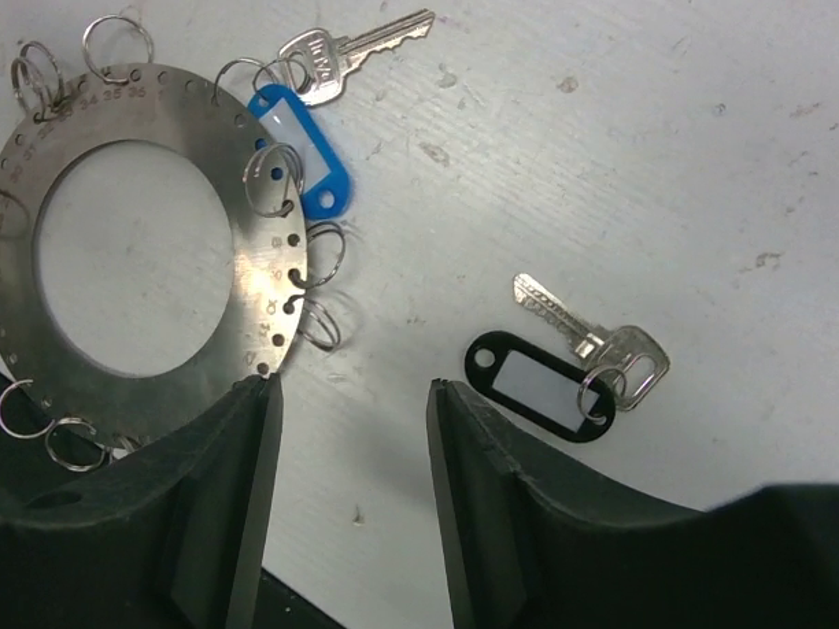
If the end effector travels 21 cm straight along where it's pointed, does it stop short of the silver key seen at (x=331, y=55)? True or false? False
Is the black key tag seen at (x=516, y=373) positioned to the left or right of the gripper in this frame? right
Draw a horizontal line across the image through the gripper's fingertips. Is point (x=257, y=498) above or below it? Below
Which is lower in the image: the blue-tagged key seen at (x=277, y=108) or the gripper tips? The gripper tips
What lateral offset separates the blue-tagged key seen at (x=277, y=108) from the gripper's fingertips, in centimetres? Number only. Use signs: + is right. -2.6
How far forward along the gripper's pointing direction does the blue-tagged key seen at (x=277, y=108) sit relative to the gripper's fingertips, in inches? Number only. 3.9
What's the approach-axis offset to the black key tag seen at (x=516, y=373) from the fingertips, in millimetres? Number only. 25
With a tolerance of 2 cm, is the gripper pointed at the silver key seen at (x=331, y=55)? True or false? False
